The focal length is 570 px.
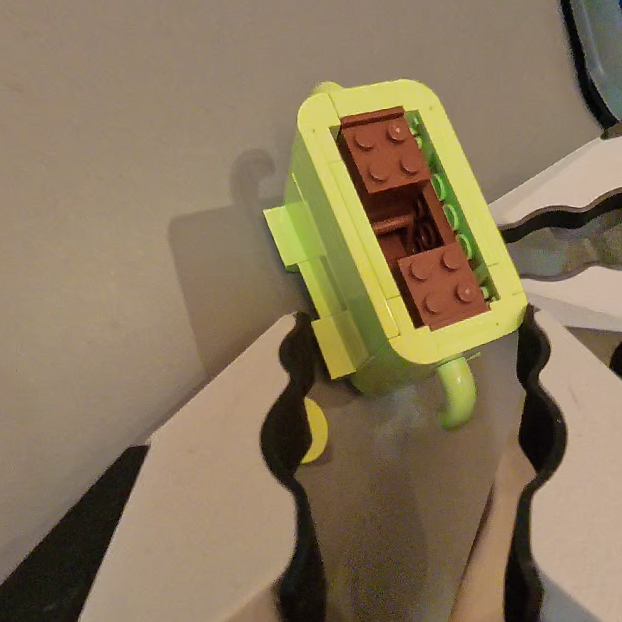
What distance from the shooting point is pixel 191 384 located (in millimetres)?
134

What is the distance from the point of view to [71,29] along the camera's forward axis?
0.487 ft

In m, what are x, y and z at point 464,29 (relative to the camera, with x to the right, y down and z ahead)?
(0.076, -0.131, 0.281)

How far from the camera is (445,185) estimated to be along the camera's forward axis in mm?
137

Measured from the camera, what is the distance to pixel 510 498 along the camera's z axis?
0.20m

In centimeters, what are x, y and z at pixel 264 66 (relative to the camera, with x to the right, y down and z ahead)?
(-1.0, -6.9, 18.4)

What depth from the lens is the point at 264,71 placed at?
0.18 meters

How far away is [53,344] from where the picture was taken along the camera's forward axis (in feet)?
0.40

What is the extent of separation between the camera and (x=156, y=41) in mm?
162

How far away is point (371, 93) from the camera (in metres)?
0.14

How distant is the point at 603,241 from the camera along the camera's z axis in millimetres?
324

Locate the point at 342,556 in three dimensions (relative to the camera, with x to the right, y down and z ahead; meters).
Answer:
(0.009, 0.063, 0.141)
